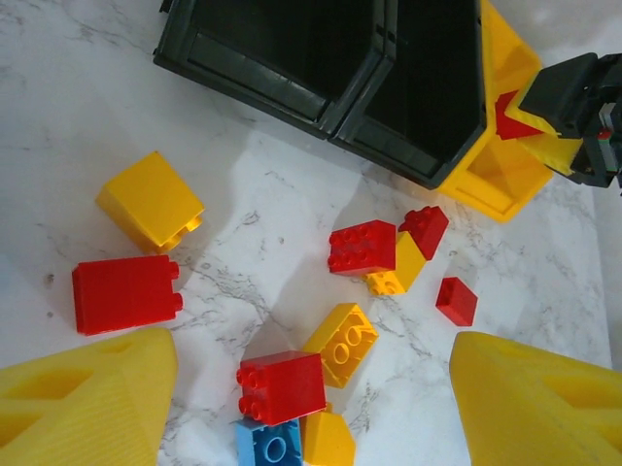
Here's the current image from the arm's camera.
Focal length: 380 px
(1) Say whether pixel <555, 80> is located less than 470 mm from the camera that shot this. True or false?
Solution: True.
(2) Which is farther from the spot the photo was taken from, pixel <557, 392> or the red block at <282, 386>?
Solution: The red block at <282, 386>.
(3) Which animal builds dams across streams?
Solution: The beaver
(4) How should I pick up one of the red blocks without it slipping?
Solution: Grip it by opposite flat sides
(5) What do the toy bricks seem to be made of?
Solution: Hard plastic
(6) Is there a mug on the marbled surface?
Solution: No, there is no mug in view.
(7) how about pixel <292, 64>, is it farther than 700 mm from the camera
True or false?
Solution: False.
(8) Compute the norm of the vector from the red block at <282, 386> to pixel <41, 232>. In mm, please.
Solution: 145 mm.
